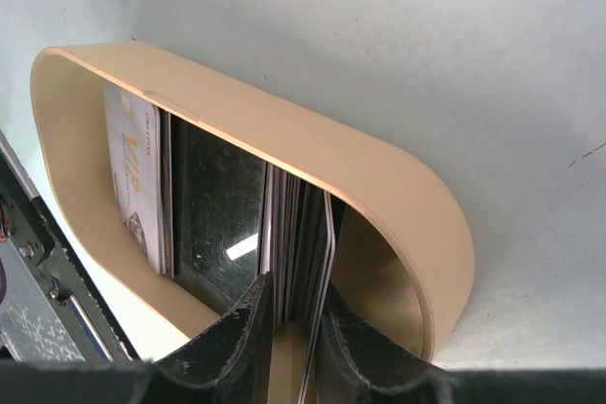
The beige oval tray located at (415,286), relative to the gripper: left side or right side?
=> Right, judging by the image.
